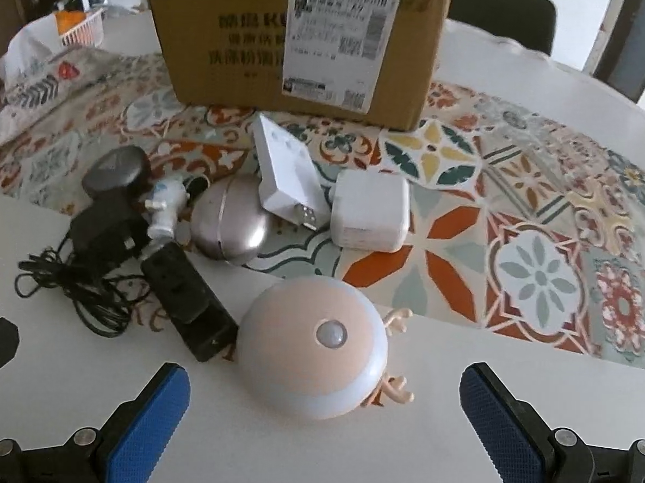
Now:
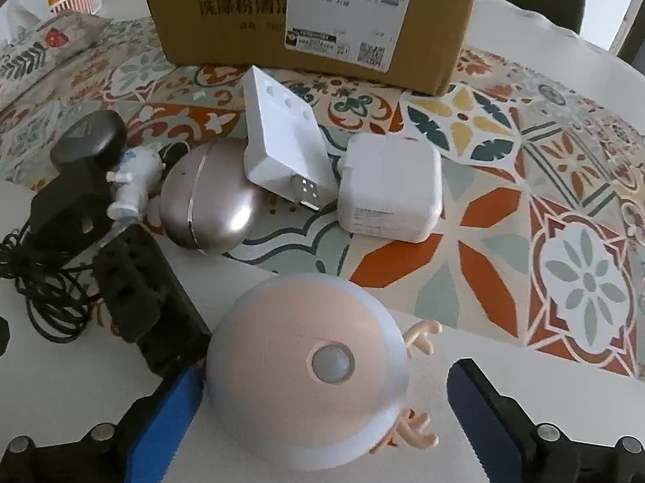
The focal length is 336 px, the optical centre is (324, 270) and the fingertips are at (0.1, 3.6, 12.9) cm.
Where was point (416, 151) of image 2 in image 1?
[390, 183]
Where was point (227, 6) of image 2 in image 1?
[232, 57]
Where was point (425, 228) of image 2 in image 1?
[397, 241]
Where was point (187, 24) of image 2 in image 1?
[198, 70]
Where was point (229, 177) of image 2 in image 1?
[248, 206]
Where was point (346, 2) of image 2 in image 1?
[333, 56]
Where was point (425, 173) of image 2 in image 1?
[396, 199]
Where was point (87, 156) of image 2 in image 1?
[120, 186]
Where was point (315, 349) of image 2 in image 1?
[319, 324]
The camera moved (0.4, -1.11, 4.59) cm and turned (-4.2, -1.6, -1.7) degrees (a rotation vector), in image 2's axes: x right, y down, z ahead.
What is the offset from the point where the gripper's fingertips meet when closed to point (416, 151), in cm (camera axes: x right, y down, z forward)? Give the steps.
Same point in image 1: (390, 183)
Lens distortion: too large to triangulate
Estimated depth ≈ 14.3 cm
Right of the camera ≈ 4.2 cm
Down from the camera ≈ -5.5 cm
From the fingertips = (right, down, depth) − fingertips = (4.2, -5.5, 14.3) − (0.1, 3.6, 12.9) = (4.1, -9.1, 1.4) cm
Between the fingers? no
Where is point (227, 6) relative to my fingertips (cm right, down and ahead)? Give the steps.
Same point in image 1: (232, 57)
Lens distortion: too large to triangulate
Estimated depth ≈ 17.3 cm
Right of the camera ≈ -6.8 cm
Down from the camera ≈ -18.5 cm
From the fingertips = (right, down, depth) − fingertips = (-6.8, -18.5, 17.3) − (0.1, 3.6, 12.9) = (-6.9, -22.1, 4.4) cm
Between the fingers? no
